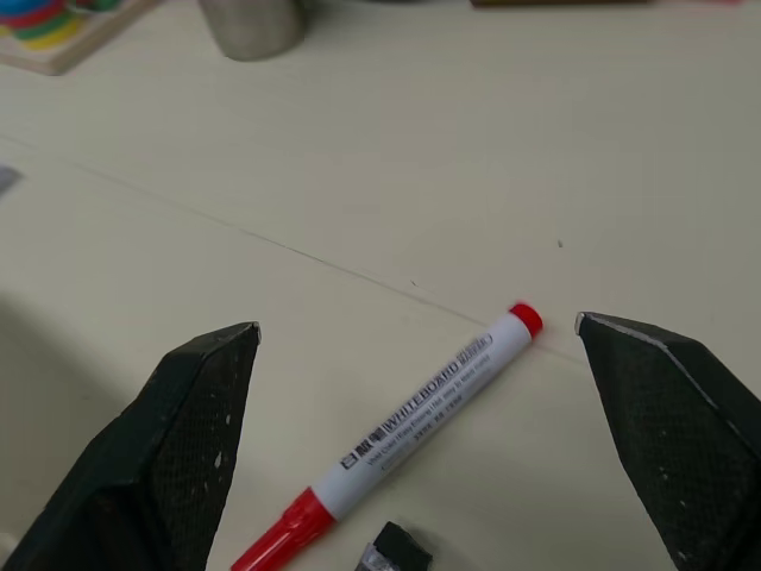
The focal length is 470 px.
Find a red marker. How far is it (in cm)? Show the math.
Location: (416, 428)
Endpoints: (375, 430), (401, 459)
Apparent size = √((401 - 375)² + (459 - 430)²) = 39 px
Physical size ≈ 1.4 cm
Depth = focal length · physical size / apparent size = 470 · 1.4 / 39 = 16.9 cm
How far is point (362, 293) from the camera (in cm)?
21.6
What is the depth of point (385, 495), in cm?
16.6
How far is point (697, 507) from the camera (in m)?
0.066
